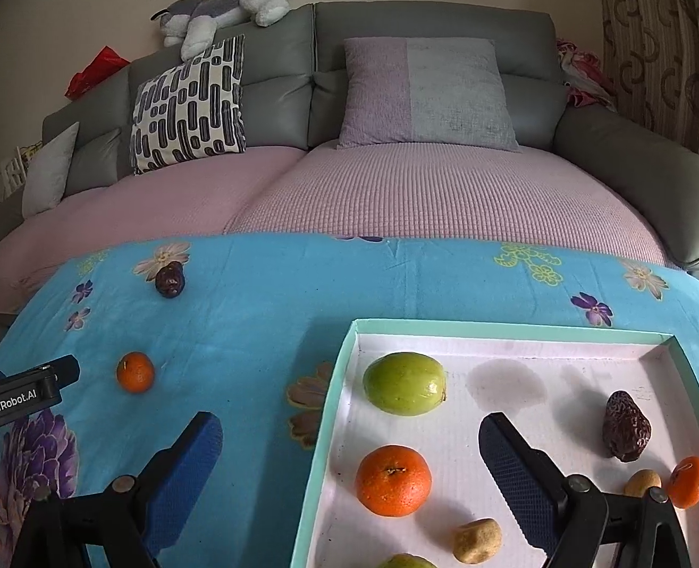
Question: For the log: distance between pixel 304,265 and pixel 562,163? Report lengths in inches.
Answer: 25.7 inches

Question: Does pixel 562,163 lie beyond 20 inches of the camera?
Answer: yes

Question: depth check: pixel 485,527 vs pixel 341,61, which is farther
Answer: pixel 341,61

